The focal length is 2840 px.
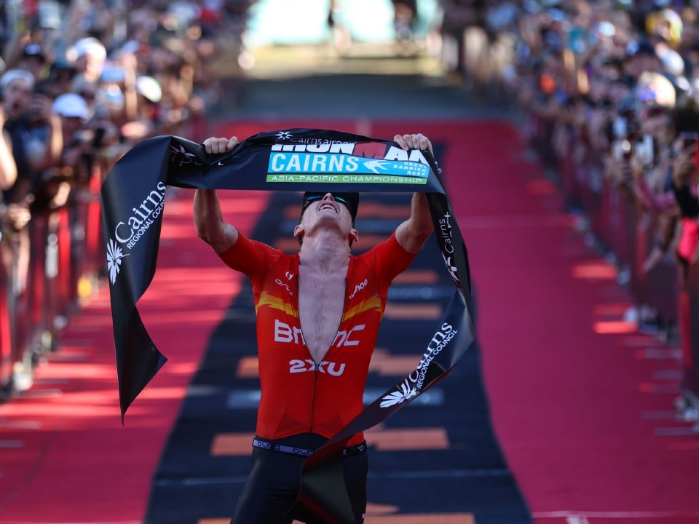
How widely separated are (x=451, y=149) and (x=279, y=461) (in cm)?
4287

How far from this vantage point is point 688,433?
69.9 feet

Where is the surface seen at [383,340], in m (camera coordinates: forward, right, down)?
(27.84, 0.33, 0.77)

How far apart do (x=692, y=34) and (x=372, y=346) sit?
79.6ft

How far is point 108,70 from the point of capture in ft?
112

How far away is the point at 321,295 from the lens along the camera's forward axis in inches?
492

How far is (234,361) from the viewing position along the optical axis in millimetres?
26173

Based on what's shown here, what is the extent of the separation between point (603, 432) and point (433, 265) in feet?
47.4

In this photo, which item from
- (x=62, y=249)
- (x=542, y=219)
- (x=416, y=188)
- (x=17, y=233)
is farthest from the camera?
(x=542, y=219)

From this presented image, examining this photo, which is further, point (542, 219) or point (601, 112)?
point (542, 219)

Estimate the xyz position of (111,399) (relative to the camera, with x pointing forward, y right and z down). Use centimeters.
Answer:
(2369, -199, 115)

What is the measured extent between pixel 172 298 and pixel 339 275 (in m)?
19.6

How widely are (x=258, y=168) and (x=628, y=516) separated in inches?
216

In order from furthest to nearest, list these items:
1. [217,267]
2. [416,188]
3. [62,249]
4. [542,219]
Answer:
1. [542,219]
2. [217,267]
3. [62,249]
4. [416,188]

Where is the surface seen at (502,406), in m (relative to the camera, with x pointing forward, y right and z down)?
(23.06, 1.24, 1.17)

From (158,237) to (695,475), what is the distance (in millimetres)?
7214

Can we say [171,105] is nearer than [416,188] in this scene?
No

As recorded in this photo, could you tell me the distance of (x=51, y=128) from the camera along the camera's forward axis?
24.6m

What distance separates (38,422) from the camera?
2211 cm

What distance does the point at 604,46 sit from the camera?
126ft

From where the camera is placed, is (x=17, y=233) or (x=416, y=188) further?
(x=17, y=233)

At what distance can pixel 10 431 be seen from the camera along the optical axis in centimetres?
2153

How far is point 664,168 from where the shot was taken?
2426cm
